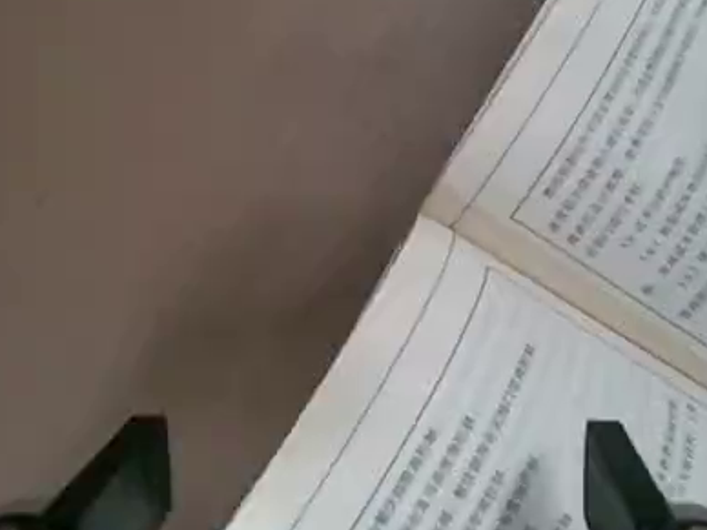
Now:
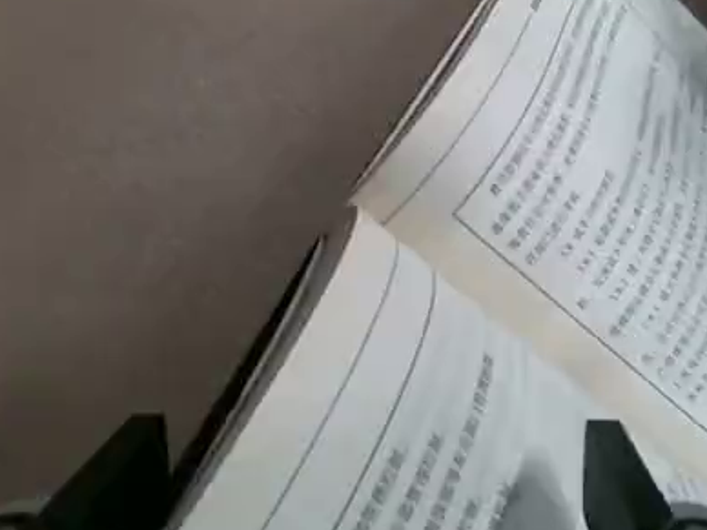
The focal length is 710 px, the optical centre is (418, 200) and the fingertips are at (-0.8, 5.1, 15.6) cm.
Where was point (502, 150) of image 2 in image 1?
[556, 152]
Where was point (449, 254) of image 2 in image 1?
[508, 252]
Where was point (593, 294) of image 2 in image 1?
[658, 281]
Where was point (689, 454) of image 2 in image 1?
out of view
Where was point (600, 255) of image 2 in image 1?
[666, 244]
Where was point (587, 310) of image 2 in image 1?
[653, 295]
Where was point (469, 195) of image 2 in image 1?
[524, 199]
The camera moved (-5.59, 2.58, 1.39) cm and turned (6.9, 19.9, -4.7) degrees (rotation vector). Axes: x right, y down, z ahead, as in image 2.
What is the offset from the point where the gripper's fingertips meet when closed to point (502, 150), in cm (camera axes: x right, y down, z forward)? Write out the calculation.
In image 1: (556, 152)
Lens distortion: small
With the camera's turn undone = (556, 152) rotated by (-6.9, -19.9, 4.7) degrees = (307, 240)
Shift in x = 307 - 502 = -195 px
Pixels from centre = 307 - 418 = -111 px
Depth = (focal length × move right - pixels from centre × move ahead) / shift = (710 × (-5.59) - (-111) × 1.39) / (-195) = (-3968.9 - (-154.29)) / (-195) = -3814.61 / (-195) = 19.6 cm
Right of the camera = (x - centre x) × depth / focal length = (502 - 418) × 19.6 / 710 = 2.3 cm
Down from the camera = (y - centre y) × depth / focal length = (150 - 200) × 19.6 / 710 = -1.4 cm
Offset = (right, down, depth) - fingertips = (2.3, -1.4, 19.6) - (-0.8, 5.1, 15.6) = (3.1, -6.5, 4.0) cm
Is that point where the fingertips would close? no
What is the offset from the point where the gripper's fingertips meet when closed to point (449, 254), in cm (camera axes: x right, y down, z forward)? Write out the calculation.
In image 1: (508, 252)
Lens distortion: small
With the camera's turn undone = (508, 252) rotated by (-6.9, -19.9, 4.7) degrees = (249, 339)
Shift in x = 249 - 449 = -200 px
Pixels from centre = 249 - 418 = -169 px
Depth = (focal length × move right - pixels from centre × move ahead) / shift = (710 × (-5.59) - (-169) × 1.39) / (-200) = (-3968.9 - (-234.91)) / (-200) = -3733.99 / (-200) = 18.7 cm
Right of the camera = (x - centre x) × depth / focal length = (449 - 418) × 18.7 / 710 = 0.8 cm
Down from the camera = (y - centre y) × depth / focal length = (254 - 200) × 18.7 / 710 = 1.4 cm
Offset = (right, down, depth) - fingertips = (0.8, 1.4, 18.7) - (-0.8, 5.1, 15.6) = (1.6, -3.7, 3.1) cm
Is that point where the fingertips would close? no
